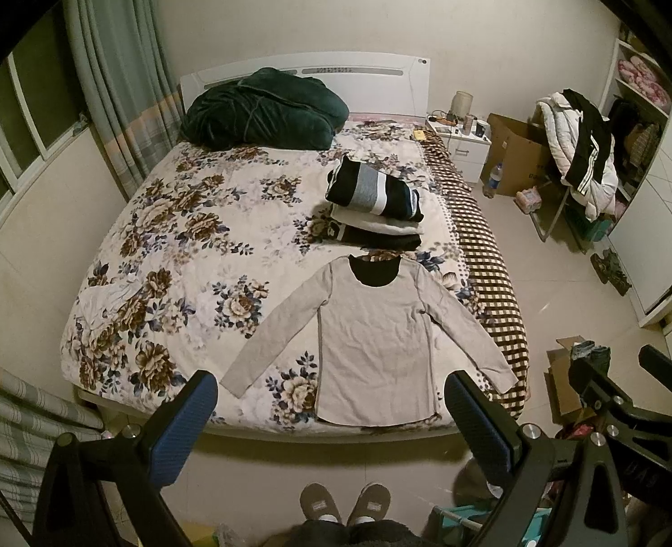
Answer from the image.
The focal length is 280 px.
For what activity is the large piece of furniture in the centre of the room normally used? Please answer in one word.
Sleeping
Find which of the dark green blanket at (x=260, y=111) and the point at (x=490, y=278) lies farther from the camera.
the dark green blanket
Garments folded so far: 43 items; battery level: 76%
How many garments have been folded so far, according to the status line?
According to the status line, 43 items have been folded so far.
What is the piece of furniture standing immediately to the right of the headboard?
A white nightstand
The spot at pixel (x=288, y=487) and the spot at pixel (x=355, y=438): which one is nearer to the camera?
the spot at pixel (x=355, y=438)
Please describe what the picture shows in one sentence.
The picture shows a bedroom in which a beige long-sleeved garment is laid flat on a floral bed near a stack of folded clothes, with dark gripper arms visible in the foreground.
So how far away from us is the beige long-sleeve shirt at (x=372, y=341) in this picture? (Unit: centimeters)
73.4 cm
